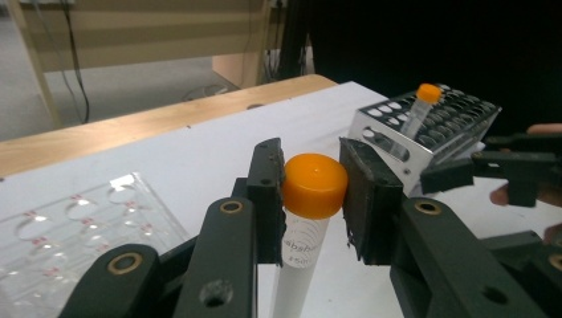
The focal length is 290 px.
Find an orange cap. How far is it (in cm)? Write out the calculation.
Pixel: (314, 184)
Endpoints: (310, 217), (319, 154)
Apparent size = √((319 − 310)² + (217 − 154)²) = 64 px
Actual size ≈ 2.1 cm
Distance = focal length × actual size ÷ apparent size = 290 × 2.1 ÷ 64 = 9.5 cm
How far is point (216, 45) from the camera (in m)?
1.62
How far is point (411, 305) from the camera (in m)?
0.06
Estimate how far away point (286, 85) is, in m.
0.62
